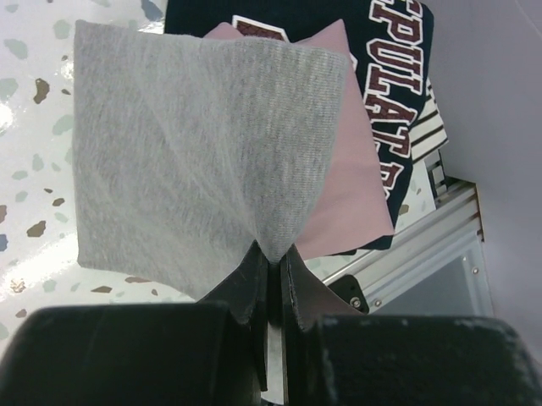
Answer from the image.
### Is point (495, 203) at less than 7.1 in from the camera? Reply YES or NO.
NO

### camera to point (135, 21) distance pls
around 10 in

### Depth estimate for point (153, 94), please.
around 8 in

### At what distance from the camera does point (408, 233) appear?
around 17 in

### Need depth of point (365, 190) from the camera.
around 12 in

